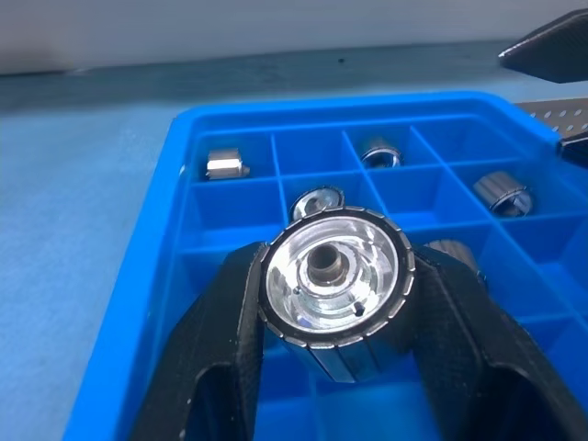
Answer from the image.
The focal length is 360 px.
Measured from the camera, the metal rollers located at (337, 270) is 85 mm away.
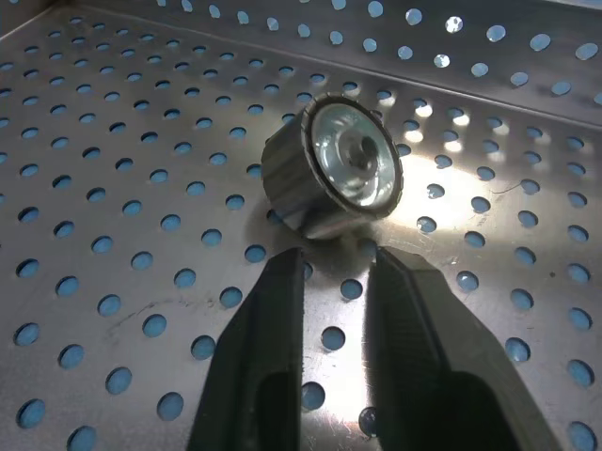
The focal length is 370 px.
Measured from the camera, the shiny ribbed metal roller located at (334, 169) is 97 mm away.
